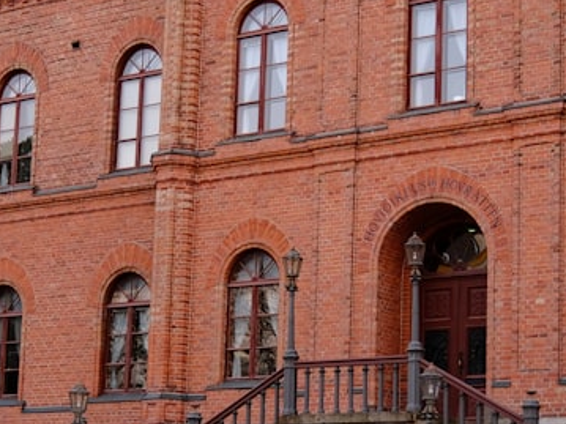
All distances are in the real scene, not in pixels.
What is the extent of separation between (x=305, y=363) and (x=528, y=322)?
343 cm

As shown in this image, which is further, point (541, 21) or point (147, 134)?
point (147, 134)

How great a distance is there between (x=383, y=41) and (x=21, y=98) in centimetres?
875

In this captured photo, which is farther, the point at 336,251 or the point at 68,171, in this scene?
the point at 68,171

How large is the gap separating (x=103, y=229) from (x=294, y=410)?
7.32 meters

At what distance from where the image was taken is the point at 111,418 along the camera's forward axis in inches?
1065

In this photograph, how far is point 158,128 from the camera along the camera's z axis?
28136 mm

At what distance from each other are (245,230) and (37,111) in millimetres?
6374

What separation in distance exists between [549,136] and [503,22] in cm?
217

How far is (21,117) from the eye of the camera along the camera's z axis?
99.1ft

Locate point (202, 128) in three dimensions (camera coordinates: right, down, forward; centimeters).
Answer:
(-143, -148, 2668)

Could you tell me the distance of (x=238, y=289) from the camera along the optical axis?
84.7ft

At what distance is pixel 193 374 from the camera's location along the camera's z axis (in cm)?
2563

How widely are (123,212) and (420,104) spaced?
6542mm

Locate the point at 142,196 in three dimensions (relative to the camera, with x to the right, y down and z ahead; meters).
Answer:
(-2.60, -0.28, 27.67)

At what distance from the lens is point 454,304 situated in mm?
24131

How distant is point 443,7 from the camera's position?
24.6 m

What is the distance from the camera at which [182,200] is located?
26.2m

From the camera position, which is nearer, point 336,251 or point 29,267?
point 336,251

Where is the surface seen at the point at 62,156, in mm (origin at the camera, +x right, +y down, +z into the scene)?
(-4291, -1063, 29152)

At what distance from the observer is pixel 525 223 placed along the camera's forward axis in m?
22.7
